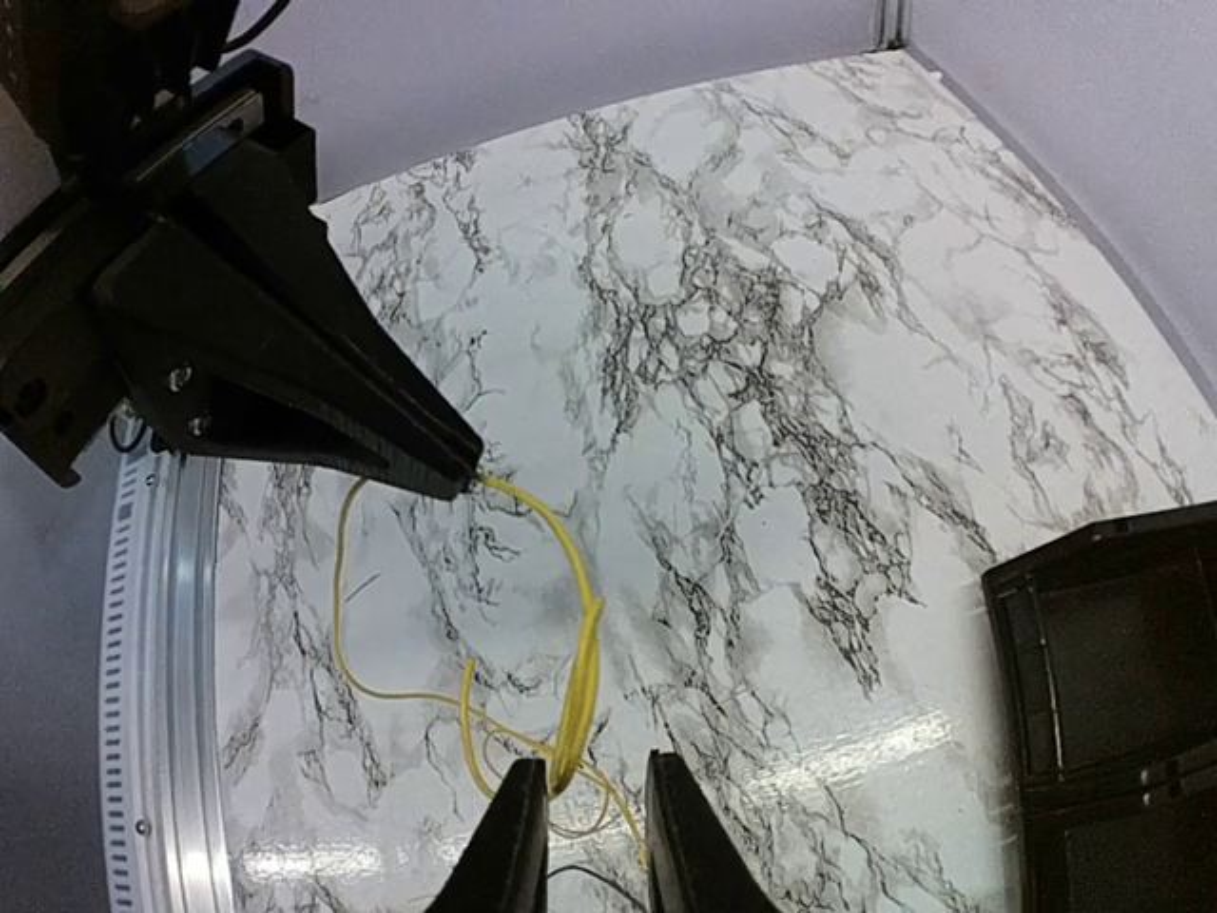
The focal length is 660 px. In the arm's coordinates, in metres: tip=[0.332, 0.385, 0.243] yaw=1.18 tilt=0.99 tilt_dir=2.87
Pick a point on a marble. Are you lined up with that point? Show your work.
Marble: pixel (812, 366)
Where the gripper would land if it went straight down: (677, 790)
Offset right in the picture ≈ 0.099 m
Offset up in the picture ≈ 0.239 m
Picture right, in the arm's axes = (cos(yaw), sin(yaw)) = (cos(1.18), sin(1.18)) = (0.381, 0.925)
Picture up, in the arm's axes = (-sin(yaw), cos(yaw)) = (-0.925, 0.381)
Move = offset right · picture right + offset up · picture up = 0.099 · (0.381, 0.925) + 0.239 · (-0.925, 0.381) = (-0.183, 0.183) m
New position = tip + move = (0.332, 0.385) + (-0.183, 0.183) = (0.149, 0.568) m
Distance to move = √((-0.183)² + 0.183²) = 0.259 m
Lined up (within 0.02 m)? 0.259 ≥ 0.02, so no
